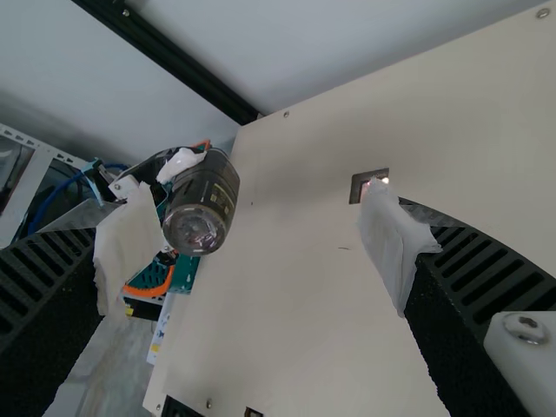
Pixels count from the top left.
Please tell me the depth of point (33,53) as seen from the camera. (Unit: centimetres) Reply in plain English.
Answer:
It's 84.4 cm away.
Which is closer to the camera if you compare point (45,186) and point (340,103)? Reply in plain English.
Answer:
Going with point (340,103).
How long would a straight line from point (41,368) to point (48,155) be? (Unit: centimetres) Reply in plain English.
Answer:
That's roughly 129.8 cm.
